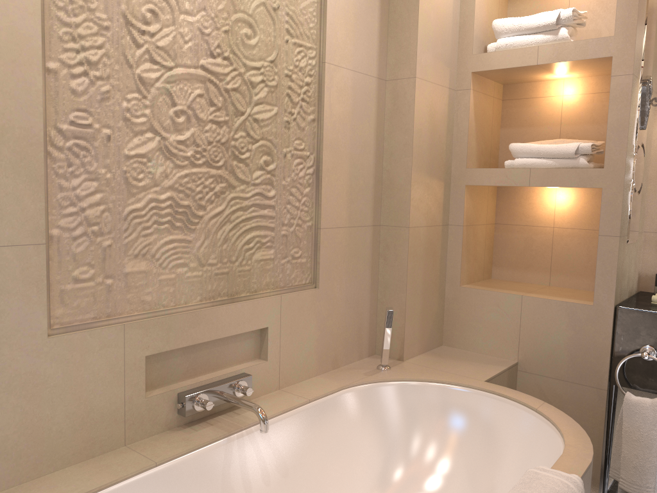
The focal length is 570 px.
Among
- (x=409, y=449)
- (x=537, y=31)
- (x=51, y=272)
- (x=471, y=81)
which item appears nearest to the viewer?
(x=51, y=272)

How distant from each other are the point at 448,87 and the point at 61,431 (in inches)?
82.6

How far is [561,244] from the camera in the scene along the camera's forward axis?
9.20ft

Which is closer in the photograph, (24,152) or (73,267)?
(24,152)

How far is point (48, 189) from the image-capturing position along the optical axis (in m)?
1.44

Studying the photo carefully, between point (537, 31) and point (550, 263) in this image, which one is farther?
point (550, 263)

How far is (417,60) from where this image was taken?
2.42 m

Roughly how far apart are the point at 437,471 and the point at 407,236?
96cm

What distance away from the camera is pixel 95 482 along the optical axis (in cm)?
144

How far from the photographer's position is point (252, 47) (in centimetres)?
192

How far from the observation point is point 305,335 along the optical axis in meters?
2.24

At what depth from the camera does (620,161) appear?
89.6 inches

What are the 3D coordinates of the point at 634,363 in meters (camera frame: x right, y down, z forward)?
(1.23, 0.47, 2.29)

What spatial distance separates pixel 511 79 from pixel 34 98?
2201 millimetres

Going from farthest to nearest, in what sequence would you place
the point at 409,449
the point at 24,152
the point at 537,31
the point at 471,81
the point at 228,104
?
the point at 471,81 > the point at 537,31 > the point at 409,449 > the point at 228,104 > the point at 24,152

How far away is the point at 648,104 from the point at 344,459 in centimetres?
192

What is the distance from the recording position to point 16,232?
4.47 feet

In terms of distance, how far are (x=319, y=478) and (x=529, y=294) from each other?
127 centimetres

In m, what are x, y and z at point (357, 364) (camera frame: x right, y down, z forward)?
(0.13, 0.51, 2.48)

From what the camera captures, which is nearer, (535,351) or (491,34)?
(535,351)

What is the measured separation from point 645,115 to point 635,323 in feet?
2.88

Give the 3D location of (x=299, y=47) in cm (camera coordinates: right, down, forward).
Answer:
(-11, -74, 211)

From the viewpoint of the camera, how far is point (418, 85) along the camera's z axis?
244 centimetres
